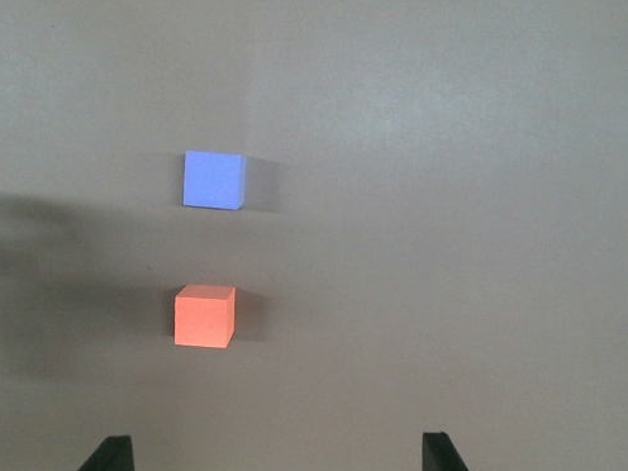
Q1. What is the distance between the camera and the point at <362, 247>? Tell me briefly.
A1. Depth: 61.7 cm.

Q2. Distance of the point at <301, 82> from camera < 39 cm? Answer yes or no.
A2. No.

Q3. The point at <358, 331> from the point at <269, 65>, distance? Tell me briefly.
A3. Roughly 34.6 cm.

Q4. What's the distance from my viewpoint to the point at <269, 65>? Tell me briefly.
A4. Roughly 58.2 cm from the viewpoint.

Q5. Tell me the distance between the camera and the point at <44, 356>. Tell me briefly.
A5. That's 64.8 cm.

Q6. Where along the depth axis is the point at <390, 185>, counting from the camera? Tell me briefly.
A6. It's about 60.4 cm away.

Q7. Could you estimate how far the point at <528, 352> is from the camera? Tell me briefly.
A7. The depth is 63.7 cm.

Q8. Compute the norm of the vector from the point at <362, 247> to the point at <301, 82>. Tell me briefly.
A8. It's about 21.0 cm.

